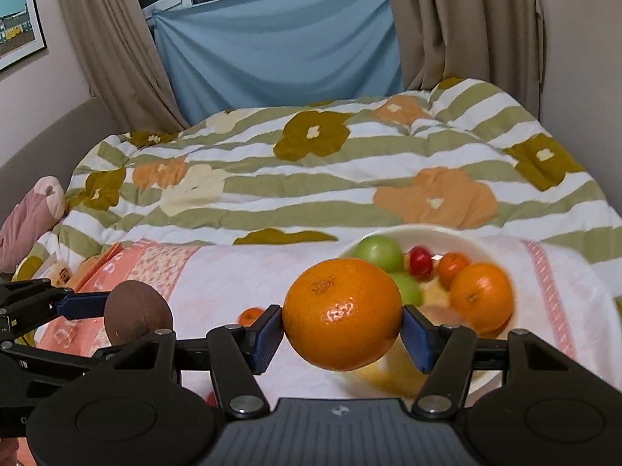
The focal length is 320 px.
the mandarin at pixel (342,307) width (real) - 5 centimeters
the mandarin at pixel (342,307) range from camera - 12 centimeters
